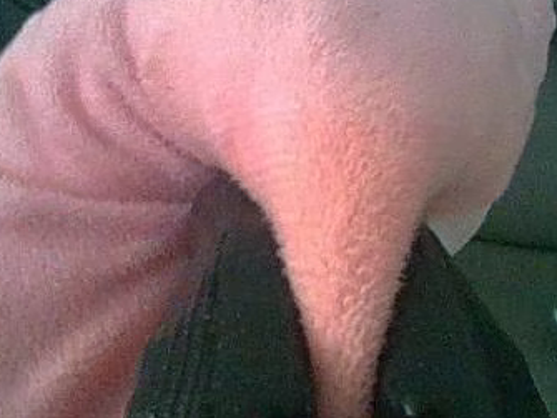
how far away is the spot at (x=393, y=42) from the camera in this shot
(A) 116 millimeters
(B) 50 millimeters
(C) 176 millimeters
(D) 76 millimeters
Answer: D
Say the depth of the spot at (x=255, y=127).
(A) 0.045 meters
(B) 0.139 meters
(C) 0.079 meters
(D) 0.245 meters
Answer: C
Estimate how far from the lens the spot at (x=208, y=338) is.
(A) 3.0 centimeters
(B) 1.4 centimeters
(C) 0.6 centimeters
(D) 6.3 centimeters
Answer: D
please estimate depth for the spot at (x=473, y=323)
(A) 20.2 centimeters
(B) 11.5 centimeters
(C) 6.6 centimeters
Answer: C
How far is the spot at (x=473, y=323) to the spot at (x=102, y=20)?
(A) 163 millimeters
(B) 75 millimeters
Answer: B
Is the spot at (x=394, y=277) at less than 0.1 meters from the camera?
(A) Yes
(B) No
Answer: A
